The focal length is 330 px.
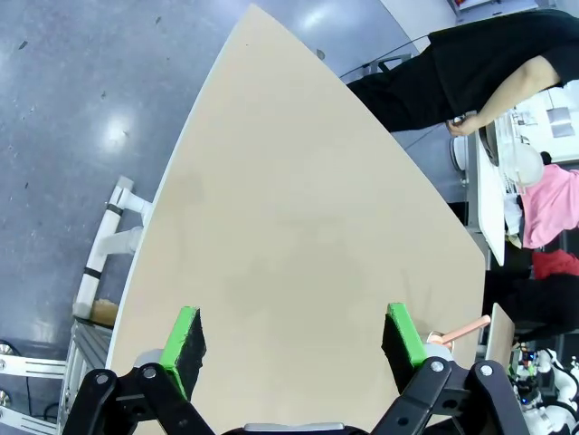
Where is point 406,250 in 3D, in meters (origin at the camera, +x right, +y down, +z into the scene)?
(0.228, 0.055, 0.610)

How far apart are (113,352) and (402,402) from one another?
0.832 ft

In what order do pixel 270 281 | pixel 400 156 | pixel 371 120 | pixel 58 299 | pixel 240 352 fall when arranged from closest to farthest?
pixel 240 352 < pixel 270 281 < pixel 371 120 < pixel 400 156 < pixel 58 299

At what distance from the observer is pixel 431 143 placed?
273.2 cm

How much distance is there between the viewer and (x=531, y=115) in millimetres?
3182

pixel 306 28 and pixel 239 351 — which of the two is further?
pixel 306 28

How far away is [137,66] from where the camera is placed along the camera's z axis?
100.4cm

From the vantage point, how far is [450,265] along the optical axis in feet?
2.595

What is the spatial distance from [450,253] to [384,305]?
37.3cm

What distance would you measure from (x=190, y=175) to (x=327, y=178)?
21.4 centimetres

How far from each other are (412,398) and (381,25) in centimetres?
305.5

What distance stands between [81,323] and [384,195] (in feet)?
2.831

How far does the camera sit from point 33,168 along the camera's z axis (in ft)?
2.629

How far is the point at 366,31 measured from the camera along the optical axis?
7.356 ft

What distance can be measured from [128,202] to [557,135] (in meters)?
4.594

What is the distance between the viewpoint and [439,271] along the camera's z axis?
2.395 feet

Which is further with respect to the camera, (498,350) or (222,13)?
(498,350)

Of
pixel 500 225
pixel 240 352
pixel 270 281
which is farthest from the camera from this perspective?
pixel 500 225

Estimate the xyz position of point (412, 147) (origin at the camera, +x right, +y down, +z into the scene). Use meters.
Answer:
(0.982, -0.592, 2.436)

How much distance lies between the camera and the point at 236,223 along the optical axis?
1.142 feet

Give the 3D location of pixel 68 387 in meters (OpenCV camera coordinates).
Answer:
(-0.645, 0.482, 0.719)

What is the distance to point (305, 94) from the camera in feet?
1.464

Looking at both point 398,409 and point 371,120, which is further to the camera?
point 371,120
